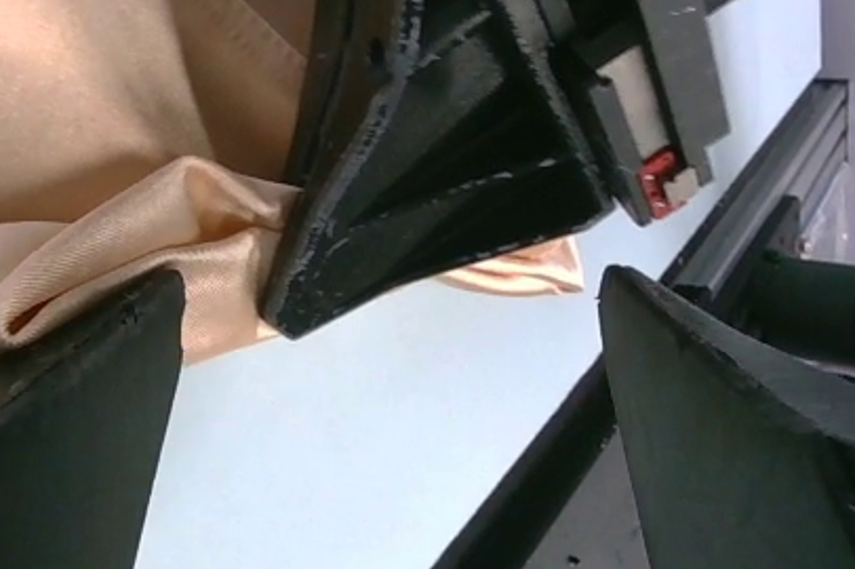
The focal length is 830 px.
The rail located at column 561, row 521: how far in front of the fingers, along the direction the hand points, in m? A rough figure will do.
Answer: 0.03 m
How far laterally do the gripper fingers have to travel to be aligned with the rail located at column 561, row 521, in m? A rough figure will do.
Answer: right by 0.07 m
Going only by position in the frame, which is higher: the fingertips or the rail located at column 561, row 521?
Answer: the fingertips
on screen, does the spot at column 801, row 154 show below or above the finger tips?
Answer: above
